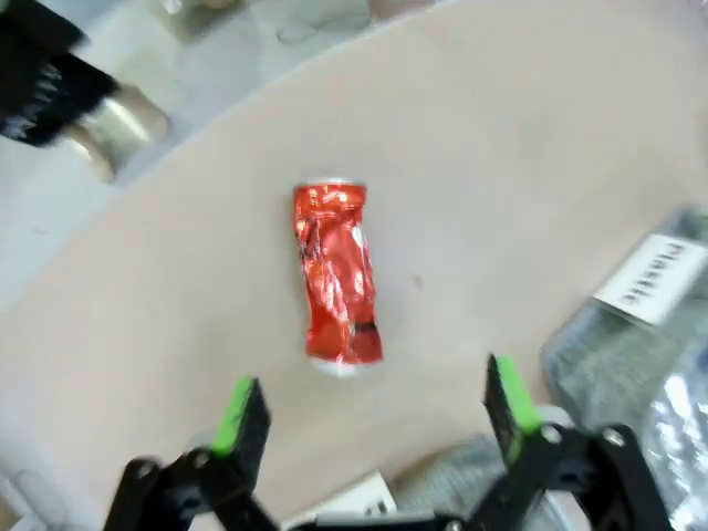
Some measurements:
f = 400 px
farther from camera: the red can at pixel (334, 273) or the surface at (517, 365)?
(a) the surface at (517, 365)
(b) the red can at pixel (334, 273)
a
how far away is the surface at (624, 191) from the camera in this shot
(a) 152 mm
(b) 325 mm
b
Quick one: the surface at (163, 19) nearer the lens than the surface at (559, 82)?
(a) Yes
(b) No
b
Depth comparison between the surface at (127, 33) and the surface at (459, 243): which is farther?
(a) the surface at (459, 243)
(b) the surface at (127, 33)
b
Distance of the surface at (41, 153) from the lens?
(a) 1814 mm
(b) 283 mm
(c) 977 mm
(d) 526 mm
c
